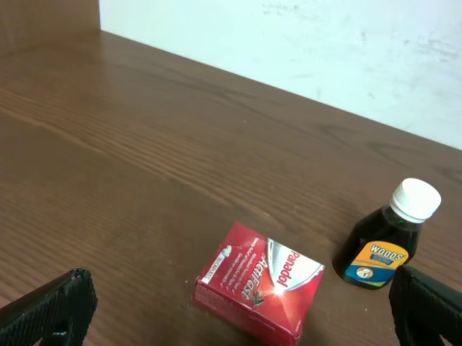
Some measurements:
Q1. Is the white cap at (416, 200) on the gripper's right or left side?
A. left
B. right
A1. B. right

Q2. how far do I still have to push forward to be even with the white cap at (416, 200)
A. 24.7 centimeters
B. 3.5 centimeters
C. 12.8 centimeters
D. 6.7 centimeters
A2. C. 12.8 centimeters

Q3. Determine whether the bottle at (379, 248) is within 10 centimeters of the end-effector fingertips.
A. Yes
B. No
A3. B. No

Q4. does the gripper need to shift left to line up with the red box at (259, 279)
A. No
B. Yes
A4. A. No

